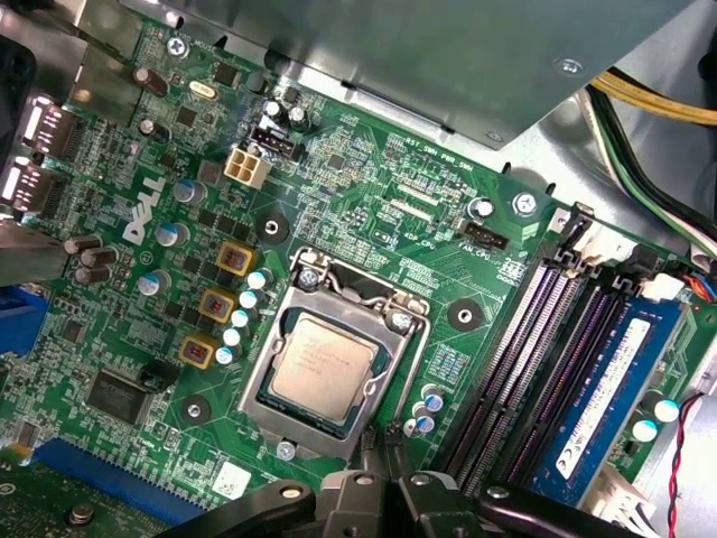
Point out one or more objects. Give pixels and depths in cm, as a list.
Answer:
- green motherboard [370,191]: 15.6 cm
- cpu [323,365]: 15.6 cm
- blue memory stick [611,382]: 13.5 cm
- metal-framed socket bracket [394,298]: 15.7 cm

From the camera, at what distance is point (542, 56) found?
0.087 m

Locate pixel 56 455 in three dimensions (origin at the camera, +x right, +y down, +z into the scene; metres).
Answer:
(-0.113, 0.067, 0.163)

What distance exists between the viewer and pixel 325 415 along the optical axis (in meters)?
0.158

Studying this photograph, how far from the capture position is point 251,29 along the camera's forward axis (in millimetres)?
149

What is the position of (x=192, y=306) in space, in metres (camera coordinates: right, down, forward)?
(-0.062, 0.012, 0.164)

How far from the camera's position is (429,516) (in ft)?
0.290

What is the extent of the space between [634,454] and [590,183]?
9.8 cm

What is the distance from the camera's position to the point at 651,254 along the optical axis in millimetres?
134

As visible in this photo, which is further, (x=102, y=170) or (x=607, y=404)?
(x=102, y=170)

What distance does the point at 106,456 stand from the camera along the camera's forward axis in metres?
0.171

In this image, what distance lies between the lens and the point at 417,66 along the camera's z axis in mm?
119

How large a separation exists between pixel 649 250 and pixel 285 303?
0.387ft

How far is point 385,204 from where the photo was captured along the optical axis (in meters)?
0.156

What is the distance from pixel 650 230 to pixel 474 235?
68 millimetres

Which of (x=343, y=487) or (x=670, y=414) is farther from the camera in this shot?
(x=670, y=414)

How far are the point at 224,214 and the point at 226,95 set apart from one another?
0.138 ft
